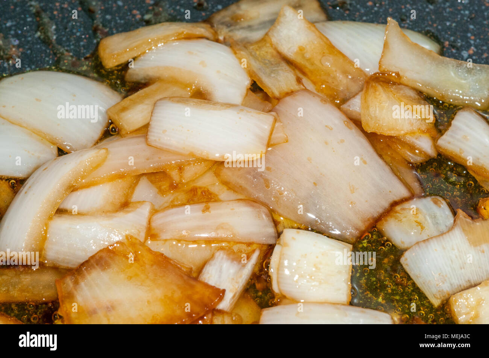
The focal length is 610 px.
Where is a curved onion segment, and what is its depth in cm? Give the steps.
Location: (319, 171)
Opposite edges: (220, 166), (406, 197)
Size in the image = √((406 − 220)² + (197 − 166)²) = 189 px
True size ≈ 4.3 cm
Distance = focal length × true size ÷ size in the image = 610 × 4.3 ÷ 189 = 13.9 cm
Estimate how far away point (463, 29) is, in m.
0.161
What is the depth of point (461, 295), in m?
0.130
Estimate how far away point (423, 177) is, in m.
0.146
